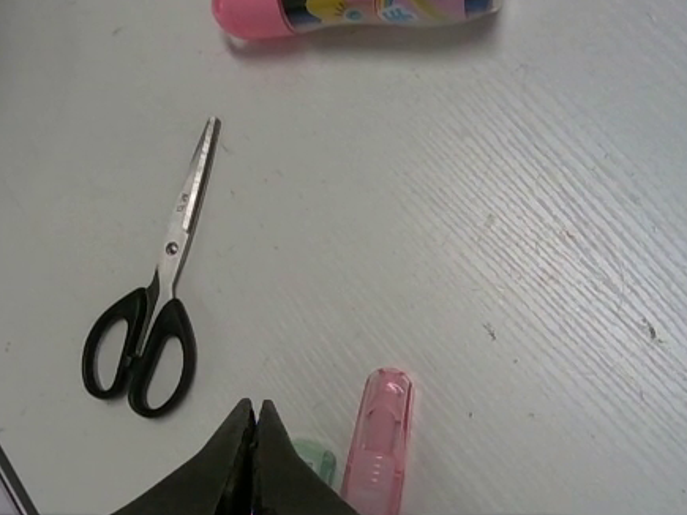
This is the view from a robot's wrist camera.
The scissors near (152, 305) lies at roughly 32 centimetres from the camera.
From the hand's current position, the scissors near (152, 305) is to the left.
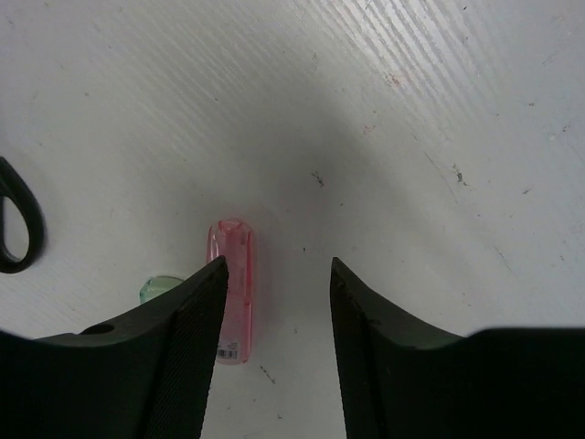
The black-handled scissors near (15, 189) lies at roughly 17 centimetres from the camera.
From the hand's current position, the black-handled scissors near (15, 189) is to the left.
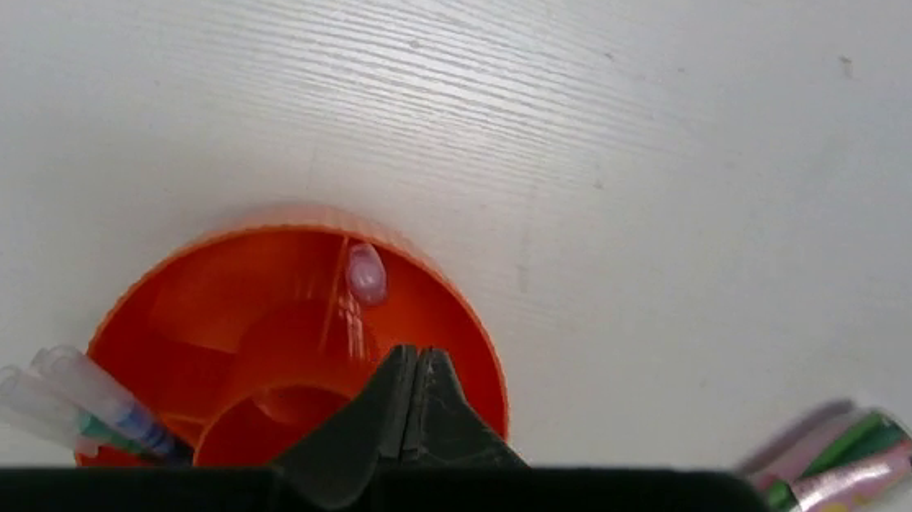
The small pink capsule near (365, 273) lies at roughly 22 centimetres from the camera.
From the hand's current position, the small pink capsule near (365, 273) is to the left.
